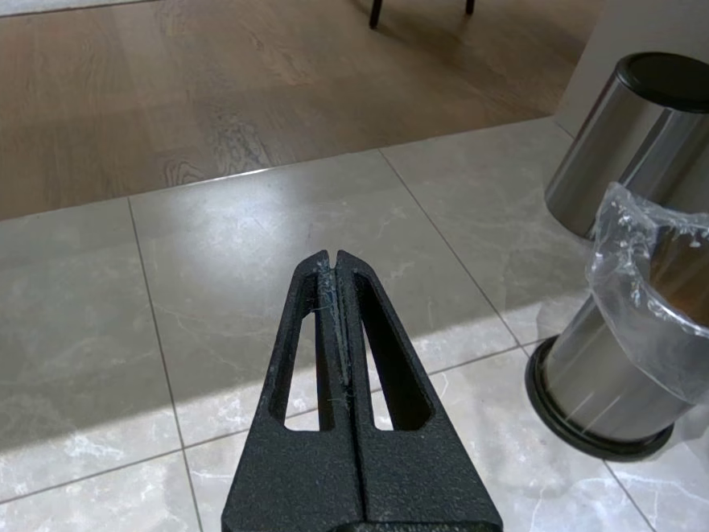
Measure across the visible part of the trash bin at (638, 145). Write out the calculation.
Physical span ≈ 20.5 cm
Endpoints: (591, 111), (680, 176)
Apparent span = √((680 − 591)² + (176 − 111)²) = 110 px
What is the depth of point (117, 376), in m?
0.875
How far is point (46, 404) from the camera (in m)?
0.839
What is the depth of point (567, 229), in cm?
112.9
